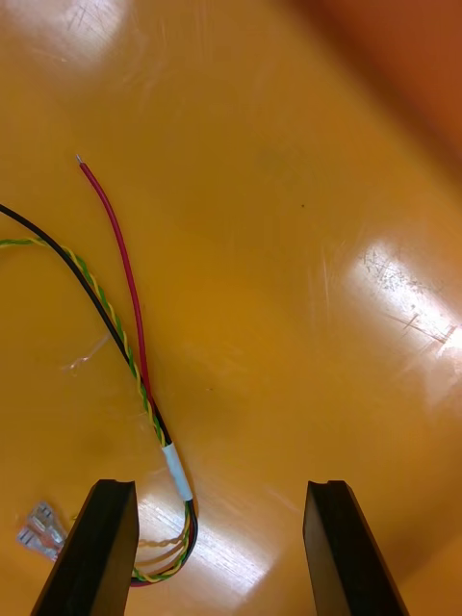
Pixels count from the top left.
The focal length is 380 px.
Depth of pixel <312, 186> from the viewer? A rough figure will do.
About 0.12 m
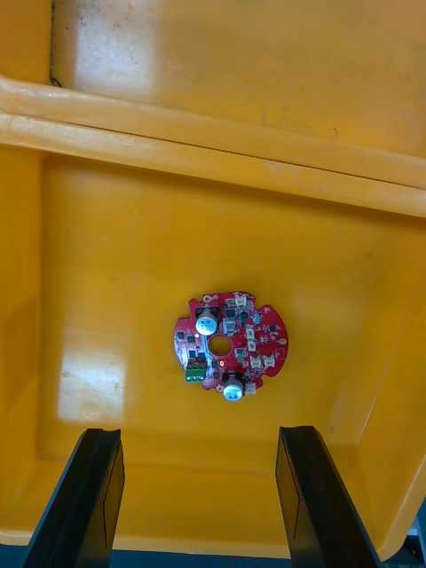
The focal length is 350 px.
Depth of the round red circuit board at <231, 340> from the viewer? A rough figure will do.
About 0.28 m
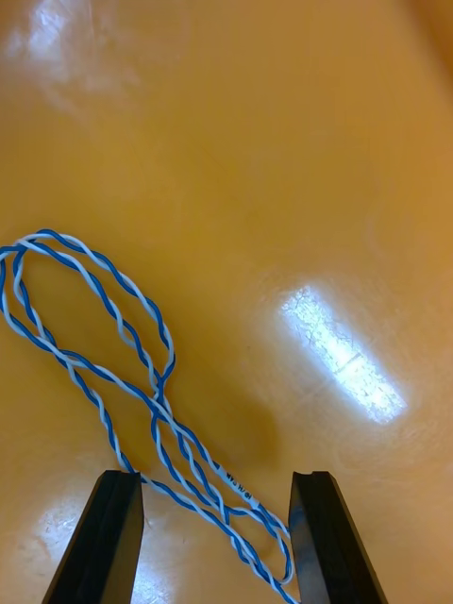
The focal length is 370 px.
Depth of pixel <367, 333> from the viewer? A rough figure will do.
About 0.11 m
